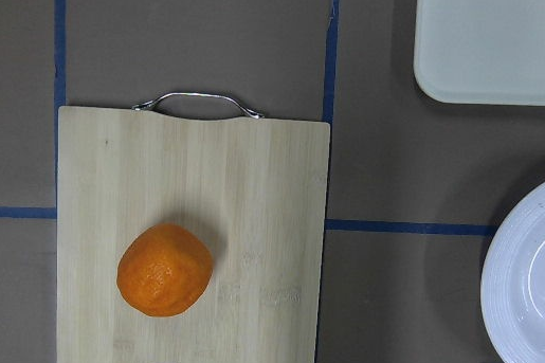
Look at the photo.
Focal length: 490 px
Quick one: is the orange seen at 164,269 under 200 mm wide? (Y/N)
Y.
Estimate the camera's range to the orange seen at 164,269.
0.39 m.
